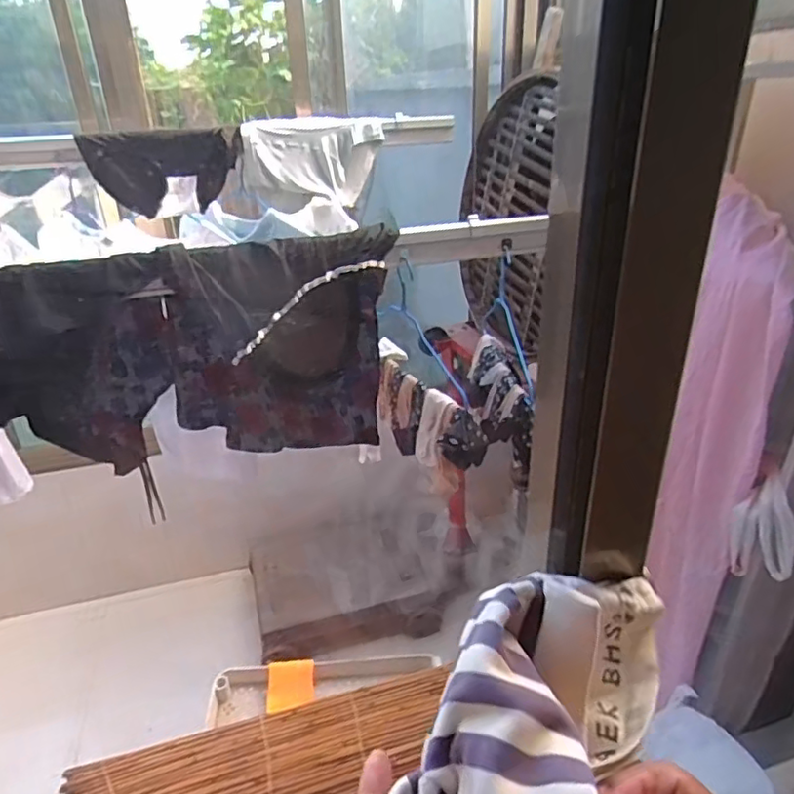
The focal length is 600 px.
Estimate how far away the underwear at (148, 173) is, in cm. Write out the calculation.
Opposite edges: (80, 156), (242, 145)
Actual size ≈ 37.5 cm
Size in the image = √((242 − 80)² + (156 − 145)²) = 162 px
Distance = focal length × actual size ÷ size in the image = 600 × 37.5 ÷ 162 = 138.9 cm
